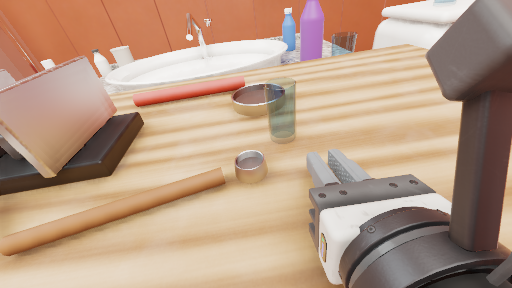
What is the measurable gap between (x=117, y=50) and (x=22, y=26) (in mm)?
872

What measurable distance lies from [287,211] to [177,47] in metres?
1.438

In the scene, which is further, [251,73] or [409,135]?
[251,73]

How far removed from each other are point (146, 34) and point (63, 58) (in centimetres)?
54.7

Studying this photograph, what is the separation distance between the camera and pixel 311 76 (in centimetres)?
43.2

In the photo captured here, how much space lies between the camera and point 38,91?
0.218m

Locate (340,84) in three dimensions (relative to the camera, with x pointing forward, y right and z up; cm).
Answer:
(38.0, 15.5, 10.9)

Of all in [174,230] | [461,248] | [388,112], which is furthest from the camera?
[388,112]

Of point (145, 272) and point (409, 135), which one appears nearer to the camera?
point (145, 272)

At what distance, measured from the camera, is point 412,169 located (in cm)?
19.9

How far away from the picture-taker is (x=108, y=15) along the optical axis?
3.916 ft

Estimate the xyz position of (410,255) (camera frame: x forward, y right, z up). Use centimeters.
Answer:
(7.5, 5.6, -4.0)

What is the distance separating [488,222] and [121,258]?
0.217m

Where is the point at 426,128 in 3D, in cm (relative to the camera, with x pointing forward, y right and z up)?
(24.6, 20.3, 1.8)

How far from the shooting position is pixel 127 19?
3.986 feet

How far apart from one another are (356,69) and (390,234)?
423mm

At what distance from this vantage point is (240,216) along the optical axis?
0.182m

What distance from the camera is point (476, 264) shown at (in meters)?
0.068

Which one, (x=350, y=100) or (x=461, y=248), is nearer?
(x=461, y=248)

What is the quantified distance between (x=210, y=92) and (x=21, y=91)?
25.6cm

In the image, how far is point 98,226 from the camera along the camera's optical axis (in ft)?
0.633

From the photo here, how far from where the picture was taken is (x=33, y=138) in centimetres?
20.5

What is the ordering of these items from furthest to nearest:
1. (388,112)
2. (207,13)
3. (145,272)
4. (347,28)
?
(347,28) → (207,13) → (388,112) → (145,272)
